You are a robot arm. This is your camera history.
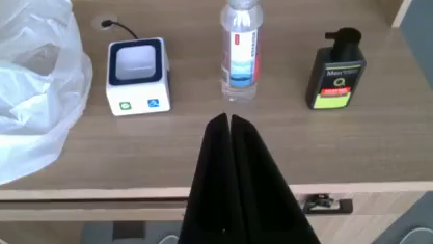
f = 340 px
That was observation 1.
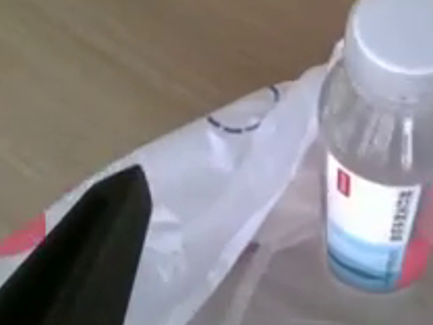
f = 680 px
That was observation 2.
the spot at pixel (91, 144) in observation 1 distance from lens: 21in
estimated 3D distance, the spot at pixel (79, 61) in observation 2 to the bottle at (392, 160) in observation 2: 11in
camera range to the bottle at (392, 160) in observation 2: 9in
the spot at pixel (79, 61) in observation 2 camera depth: 18in
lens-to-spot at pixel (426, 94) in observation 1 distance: 23in
